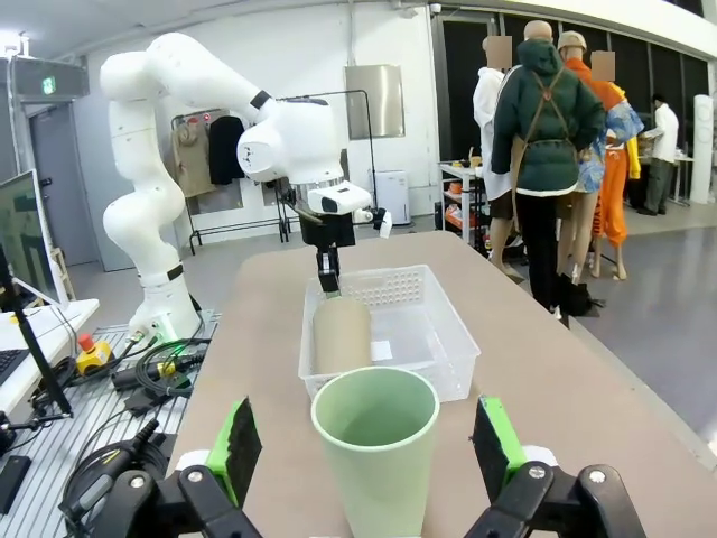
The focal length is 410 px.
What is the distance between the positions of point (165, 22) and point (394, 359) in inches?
158.51

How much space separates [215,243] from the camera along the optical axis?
159.05 inches

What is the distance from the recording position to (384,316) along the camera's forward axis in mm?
713

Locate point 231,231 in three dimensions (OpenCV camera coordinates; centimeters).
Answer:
(-132.4, -53.9, 402.6)

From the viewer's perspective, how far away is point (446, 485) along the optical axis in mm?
373

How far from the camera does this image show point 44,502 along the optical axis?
47.3cm

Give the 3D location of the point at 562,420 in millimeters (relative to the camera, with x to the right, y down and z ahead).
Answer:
(243, 164, 430)

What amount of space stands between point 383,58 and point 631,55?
3160 millimetres

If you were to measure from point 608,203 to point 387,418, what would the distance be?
8.821ft

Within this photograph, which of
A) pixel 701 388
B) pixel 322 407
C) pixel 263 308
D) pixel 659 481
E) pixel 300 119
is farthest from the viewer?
pixel 701 388

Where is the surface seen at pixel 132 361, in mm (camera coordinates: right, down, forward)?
(-527, 179, 832)

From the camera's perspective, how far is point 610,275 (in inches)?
102.64

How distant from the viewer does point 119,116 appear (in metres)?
0.71

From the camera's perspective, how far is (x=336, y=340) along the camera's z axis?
50.9 cm

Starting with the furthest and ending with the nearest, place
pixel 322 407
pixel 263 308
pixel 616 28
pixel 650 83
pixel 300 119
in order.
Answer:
pixel 650 83, pixel 616 28, pixel 263 308, pixel 300 119, pixel 322 407

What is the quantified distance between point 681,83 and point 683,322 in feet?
13.85

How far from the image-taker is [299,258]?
1028 mm

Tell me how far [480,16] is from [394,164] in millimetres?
1960

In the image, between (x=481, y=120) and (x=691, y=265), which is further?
(x=691, y=265)

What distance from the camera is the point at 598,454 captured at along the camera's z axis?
1.215 ft

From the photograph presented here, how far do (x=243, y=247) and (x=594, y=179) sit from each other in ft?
10.05

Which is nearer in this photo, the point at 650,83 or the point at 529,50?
the point at 529,50

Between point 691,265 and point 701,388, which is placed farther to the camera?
point 691,265
